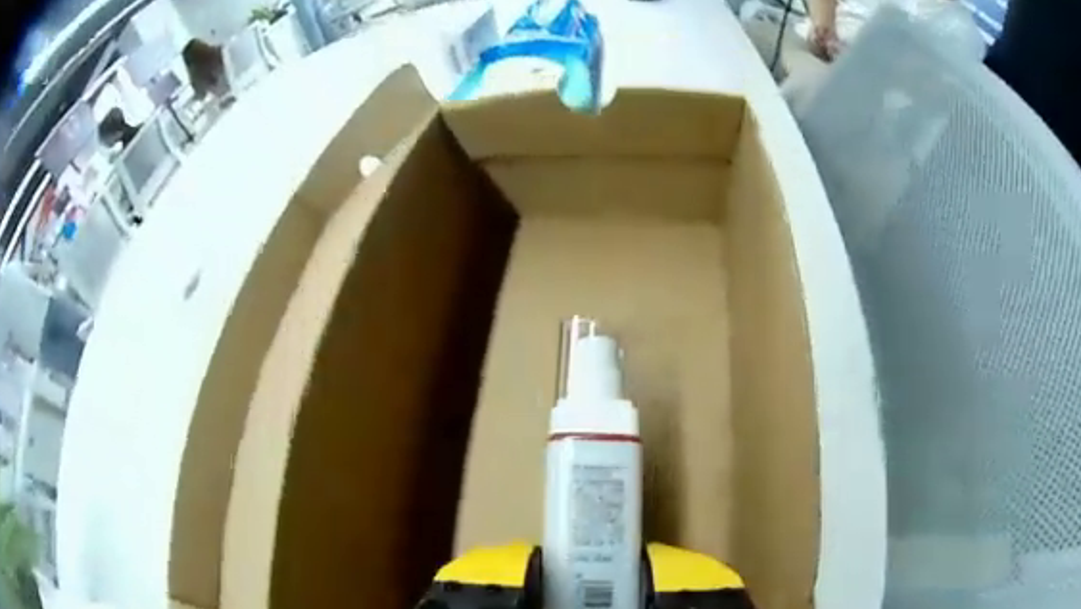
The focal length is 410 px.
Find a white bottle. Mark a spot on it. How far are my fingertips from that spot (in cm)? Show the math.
Where the fingertips would meet: pixel (583, 514), depth ≈ 12.4 cm
White bottle: pixel (592, 508), depth ≈ 10.2 cm
Ahead = object depth − fingertip depth = 10.2 − 12.4 = -2.2 cm
Right of the fingertips ≈ 0.3 cm
Down from the fingertips ≈ -1.1 cm
Total distance = √(ahead² + right² + down²) = √((-2.2)² + 0.3² + (-1.1)²) = 2.5 cm
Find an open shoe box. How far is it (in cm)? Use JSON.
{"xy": [321, 412], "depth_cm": 11.5}
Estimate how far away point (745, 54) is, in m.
0.346
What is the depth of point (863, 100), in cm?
22.5
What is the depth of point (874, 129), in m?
0.224
